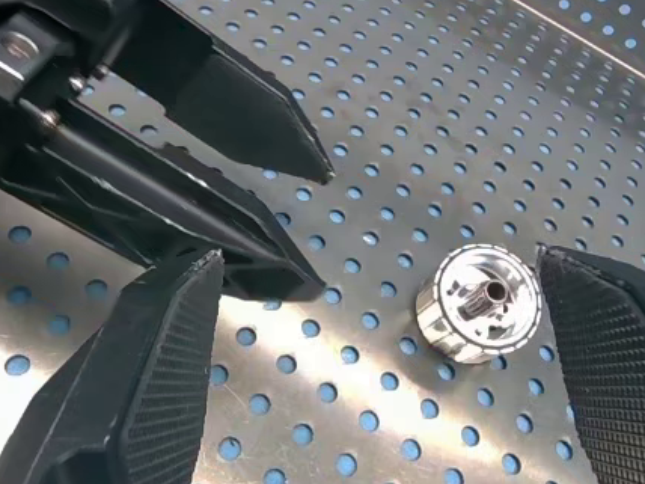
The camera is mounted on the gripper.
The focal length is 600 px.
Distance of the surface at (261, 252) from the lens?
about 12.9 cm
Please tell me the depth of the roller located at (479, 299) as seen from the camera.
about 22.8 cm
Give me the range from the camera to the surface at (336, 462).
about 20.4 cm
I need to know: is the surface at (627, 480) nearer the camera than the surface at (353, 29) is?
yes
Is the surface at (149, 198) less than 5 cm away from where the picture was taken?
no
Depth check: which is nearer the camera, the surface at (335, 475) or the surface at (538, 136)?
the surface at (335, 475)
